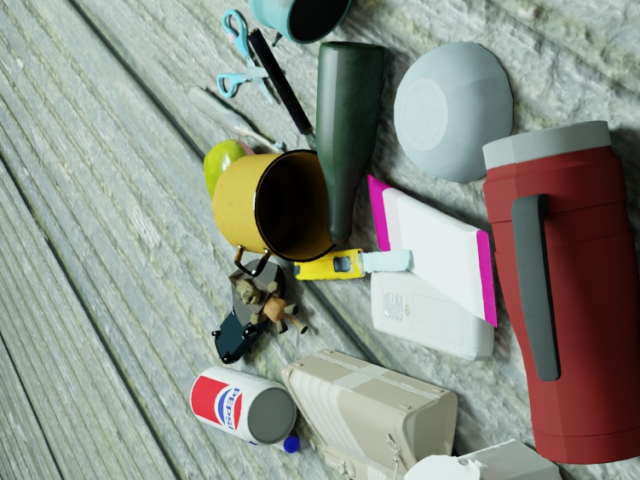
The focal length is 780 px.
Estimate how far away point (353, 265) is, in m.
0.702
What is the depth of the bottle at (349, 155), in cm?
67.7
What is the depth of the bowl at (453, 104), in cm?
58.7
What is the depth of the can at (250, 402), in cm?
87.9
